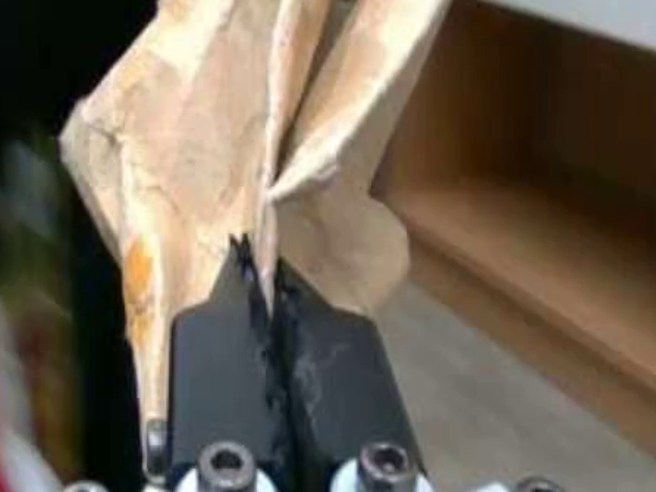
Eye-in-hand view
* **distance camera to the scrap near column 254, row 56:** 14.9 cm
* **depth at the surface at column 366, row 363:** 11.4 cm
* **distance camera to the surface at column 352, row 414:** 10.5 cm
* **sensor-to-surface at column 471, row 291 distance:** 85.2 cm
* **closer one (the surface at column 427, row 379, the surface at column 66, row 268):** the surface at column 66, row 268
